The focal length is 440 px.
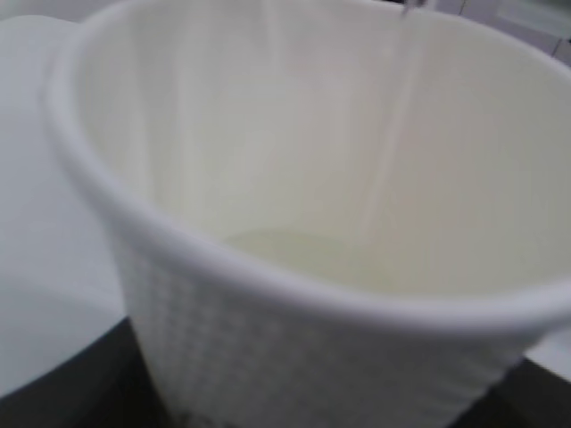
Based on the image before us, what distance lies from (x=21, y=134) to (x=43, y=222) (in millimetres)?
111

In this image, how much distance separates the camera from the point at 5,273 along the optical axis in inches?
9.08

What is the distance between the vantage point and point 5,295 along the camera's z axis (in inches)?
8.67

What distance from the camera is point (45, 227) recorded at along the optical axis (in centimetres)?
26.2

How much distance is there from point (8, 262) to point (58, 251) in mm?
24

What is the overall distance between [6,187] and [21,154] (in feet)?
0.137

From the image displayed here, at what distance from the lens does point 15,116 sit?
35.4 cm

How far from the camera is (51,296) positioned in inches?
8.83

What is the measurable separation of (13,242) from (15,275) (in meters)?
0.026

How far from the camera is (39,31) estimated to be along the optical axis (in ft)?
1.627

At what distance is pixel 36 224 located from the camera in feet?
0.860

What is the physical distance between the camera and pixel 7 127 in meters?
0.340

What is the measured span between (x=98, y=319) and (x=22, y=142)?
0.592 feet

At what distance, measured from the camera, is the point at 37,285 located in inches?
8.98

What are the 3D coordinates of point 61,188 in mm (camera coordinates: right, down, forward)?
(-146, -7, 289)

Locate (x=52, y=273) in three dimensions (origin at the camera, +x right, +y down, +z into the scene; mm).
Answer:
(-124, 39, 236)

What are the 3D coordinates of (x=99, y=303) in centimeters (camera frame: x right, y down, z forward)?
(-9.5, 5.3, 22.6)

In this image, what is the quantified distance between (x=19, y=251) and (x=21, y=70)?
249mm
